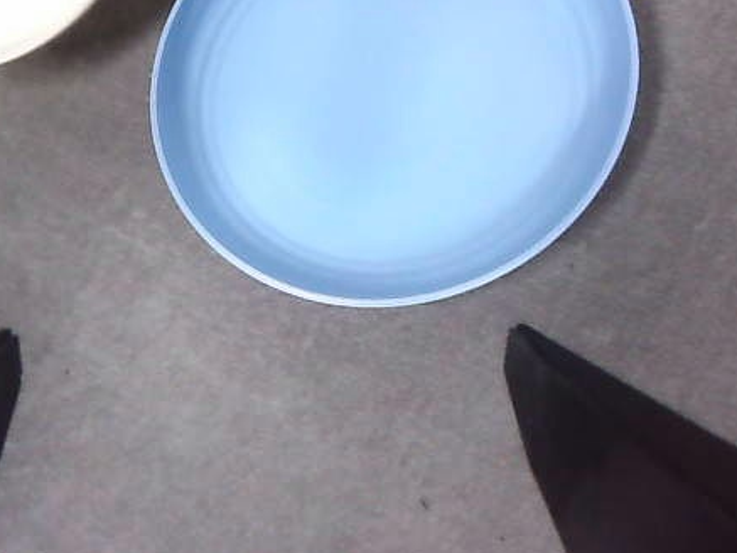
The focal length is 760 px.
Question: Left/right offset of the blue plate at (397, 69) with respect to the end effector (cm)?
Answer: right 5.9

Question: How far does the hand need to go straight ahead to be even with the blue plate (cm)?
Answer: 22.5

